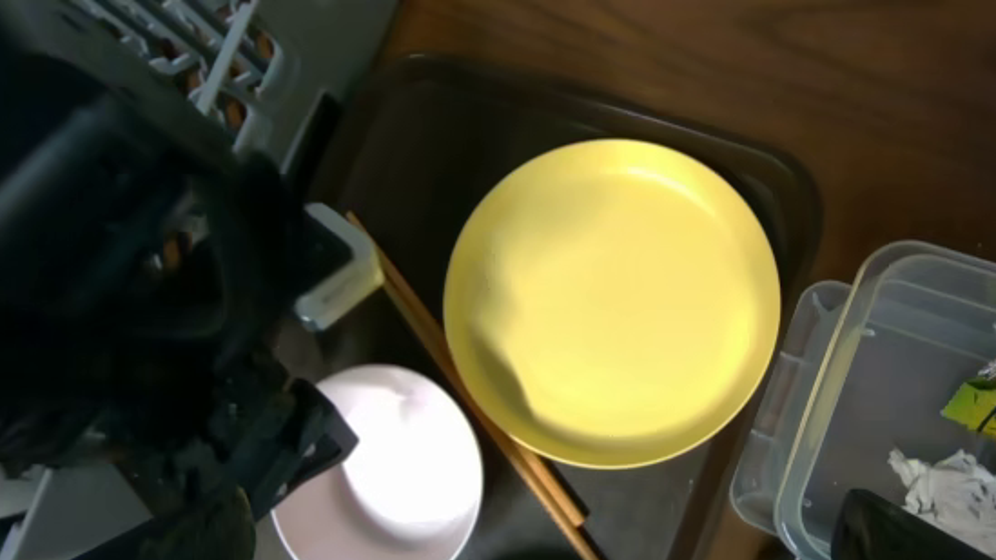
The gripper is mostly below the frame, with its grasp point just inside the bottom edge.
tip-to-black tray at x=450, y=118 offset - Left by 5.7 cm; up by 3.4 cm; forward by 33.3 cm.
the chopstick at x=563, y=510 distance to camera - 33.1 cm.
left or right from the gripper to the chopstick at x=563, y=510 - Right.
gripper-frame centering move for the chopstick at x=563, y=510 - Right by 1.5 cm; down by 16.2 cm.
